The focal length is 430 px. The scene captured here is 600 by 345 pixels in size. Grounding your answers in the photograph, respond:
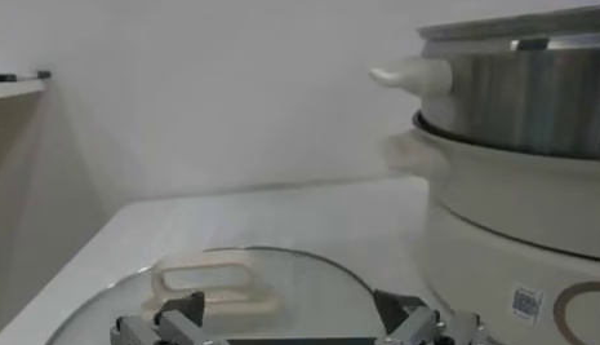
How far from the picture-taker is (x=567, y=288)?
24.8 centimetres

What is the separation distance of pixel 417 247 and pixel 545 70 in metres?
0.266

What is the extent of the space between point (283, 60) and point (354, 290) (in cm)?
37.5

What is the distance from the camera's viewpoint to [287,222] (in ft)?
1.813

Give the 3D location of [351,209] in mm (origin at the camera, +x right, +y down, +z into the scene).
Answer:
(68, 51, 574)

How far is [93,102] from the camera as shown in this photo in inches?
25.08

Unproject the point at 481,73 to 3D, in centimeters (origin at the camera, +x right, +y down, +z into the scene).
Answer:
(10.6, -5.8, 26.1)

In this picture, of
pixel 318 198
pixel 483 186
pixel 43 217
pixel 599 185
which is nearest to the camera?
pixel 599 185

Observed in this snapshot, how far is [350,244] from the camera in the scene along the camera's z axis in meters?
0.479

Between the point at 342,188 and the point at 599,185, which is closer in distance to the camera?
the point at 599,185

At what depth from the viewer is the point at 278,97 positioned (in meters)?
0.649

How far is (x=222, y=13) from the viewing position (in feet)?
2.006

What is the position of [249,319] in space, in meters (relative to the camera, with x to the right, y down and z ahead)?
(-0.042, 0.122, 0.344)

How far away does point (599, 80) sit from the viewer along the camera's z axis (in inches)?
8.42

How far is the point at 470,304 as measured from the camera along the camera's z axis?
310mm

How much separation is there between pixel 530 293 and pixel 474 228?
0.174 ft

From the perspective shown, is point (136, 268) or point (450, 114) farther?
point (136, 268)

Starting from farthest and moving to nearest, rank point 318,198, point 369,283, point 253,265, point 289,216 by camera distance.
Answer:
point 318,198 → point 289,216 → point 369,283 → point 253,265

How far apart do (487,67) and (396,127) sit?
1.362ft

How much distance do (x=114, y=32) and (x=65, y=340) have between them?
1.464ft

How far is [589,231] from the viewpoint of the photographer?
238 mm

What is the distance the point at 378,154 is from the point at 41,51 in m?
0.534

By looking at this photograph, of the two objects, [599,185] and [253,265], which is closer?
[599,185]
